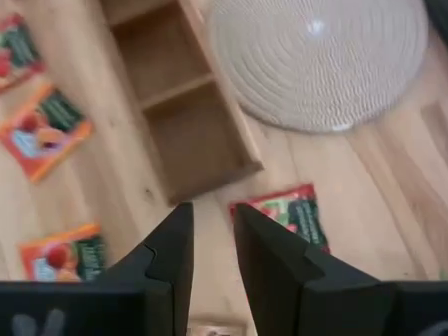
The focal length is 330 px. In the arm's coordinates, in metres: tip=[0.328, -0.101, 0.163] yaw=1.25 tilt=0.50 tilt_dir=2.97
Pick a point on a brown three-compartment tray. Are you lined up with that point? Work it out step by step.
Brown three-compartment tray: at (163, 96)
Where the gripper would land: (211, 207)
Error right in the picture ~ -0.037 m
Error up in the picture ~ 0.087 m
Picture right, in the arm's axes = (cos(yaw), sin(yaw)) = (cos(1.25), sin(1.25)) = (0.315, 0.949)
Picture up, in the arm's axes = (-sin(yaw), cos(yaw)) = (-0.949, 0.315)
Move = error right * picture right + error up * picture up = -0.037 * (0.315, 0.949) + 0.087 * (-0.949, 0.315) = (-0.094, -0.008) m
Target = tip + move = (0.328, -0.101) + (-0.094, -0.008) = (0.234, -0.109) m
Length of the move = sqrt((-0.094)**2 + (-0.008)**2) = 0.094 m
Lined up (within 0.02 m)? 0.094 >= 0.02, so no
